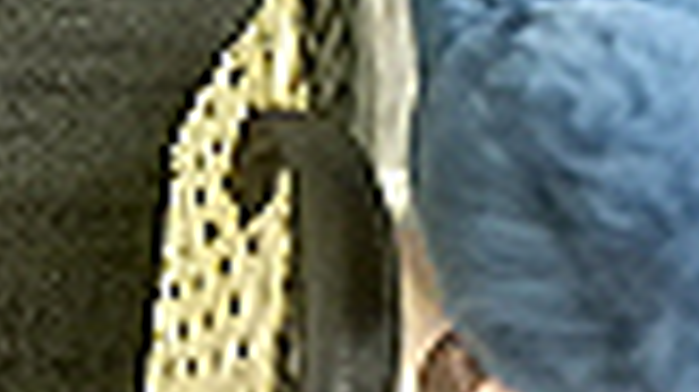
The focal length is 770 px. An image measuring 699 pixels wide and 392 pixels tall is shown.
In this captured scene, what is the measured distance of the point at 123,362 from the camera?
0.990 feet

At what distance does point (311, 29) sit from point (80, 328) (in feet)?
0.566

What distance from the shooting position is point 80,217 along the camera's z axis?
1.019ft

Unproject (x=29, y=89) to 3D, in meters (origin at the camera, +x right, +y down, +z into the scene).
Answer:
(-0.139, -0.047, 0.316)

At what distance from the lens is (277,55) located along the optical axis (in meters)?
0.209

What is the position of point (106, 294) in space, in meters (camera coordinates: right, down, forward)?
(-0.100, 0.041, 0.306)

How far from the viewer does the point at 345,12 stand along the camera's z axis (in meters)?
0.192

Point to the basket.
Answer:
(251, 285)

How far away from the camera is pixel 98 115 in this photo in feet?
1.070

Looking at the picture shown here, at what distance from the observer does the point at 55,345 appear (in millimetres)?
292

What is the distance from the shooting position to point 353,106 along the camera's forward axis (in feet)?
0.618

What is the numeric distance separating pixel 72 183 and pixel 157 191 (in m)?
0.037

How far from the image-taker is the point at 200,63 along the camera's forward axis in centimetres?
35.5

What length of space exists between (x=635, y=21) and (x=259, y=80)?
0.129m
